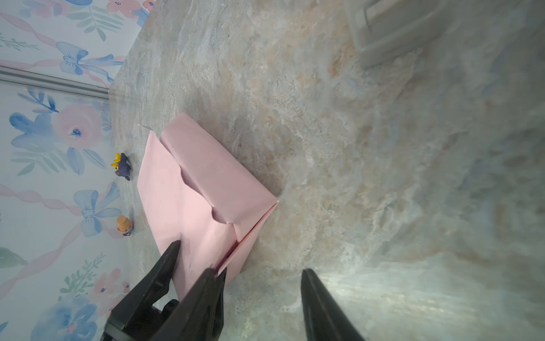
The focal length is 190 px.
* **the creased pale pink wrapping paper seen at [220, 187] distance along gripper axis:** 9.6 centimetres
